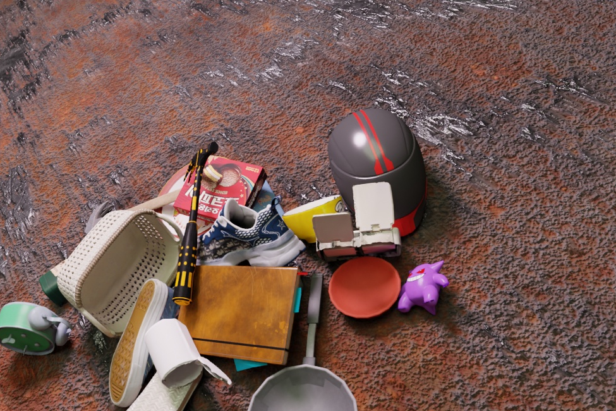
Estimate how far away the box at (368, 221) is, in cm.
99.7
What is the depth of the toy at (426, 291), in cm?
95.7
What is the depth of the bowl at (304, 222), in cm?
109.3
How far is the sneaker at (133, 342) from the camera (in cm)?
107.3
